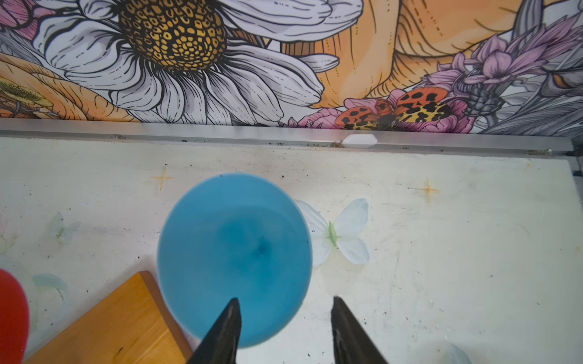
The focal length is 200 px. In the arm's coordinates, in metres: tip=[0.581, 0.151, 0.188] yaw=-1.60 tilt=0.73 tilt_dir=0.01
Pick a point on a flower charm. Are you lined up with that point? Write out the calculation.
Flower charm: pixel (331, 234)
Where the gripper would land if it went straight down: (283, 305)
Gap right in the picture ≈ 0.058 m
Gap up in the picture ≈ 0.045 m
Picture right, in the arm's axes = (cos(yaw), sin(yaw)) = (cos(-1.60), sin(-1.60)) = (-0.029, -1.000)
Picture up, in the arm's axes = (-sin(yaw), cos(yaw)) = (1.000, -0.029)
Move = gap right * picture right + gap up * picture up = 0.058 * (-0.029, -1.000) + 0.045 * (1.000, -0.029) = (0.043, -0.059) m
New position = tip + move = (0.581, 0.151) + (0.043, -0.059) = (0.624, 0.092) m
Distance to move = sqrt(0.043^2 + (-0.059)^2) = 0.073 m
Lined up (within 0.02 m)? 0.073 >= 0.02, so no
